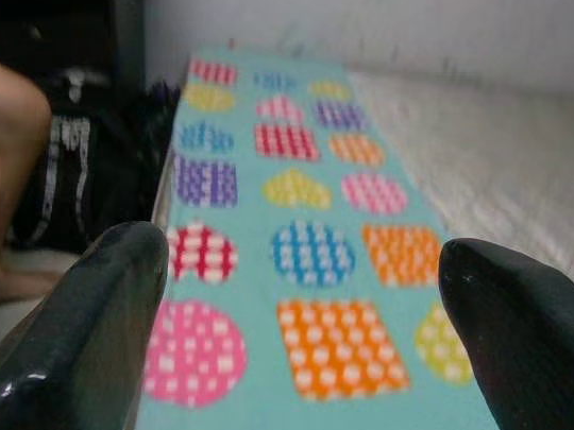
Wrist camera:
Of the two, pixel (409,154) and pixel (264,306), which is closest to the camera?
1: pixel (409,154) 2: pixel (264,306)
2
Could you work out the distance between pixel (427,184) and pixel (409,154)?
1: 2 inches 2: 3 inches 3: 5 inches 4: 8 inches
3
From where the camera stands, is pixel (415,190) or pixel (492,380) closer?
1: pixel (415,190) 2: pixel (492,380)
2
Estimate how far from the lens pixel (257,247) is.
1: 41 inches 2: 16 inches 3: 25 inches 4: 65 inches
3
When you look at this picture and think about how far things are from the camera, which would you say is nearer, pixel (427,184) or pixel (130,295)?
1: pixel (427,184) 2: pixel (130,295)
2
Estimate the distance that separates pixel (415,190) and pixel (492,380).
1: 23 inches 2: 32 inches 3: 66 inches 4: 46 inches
2
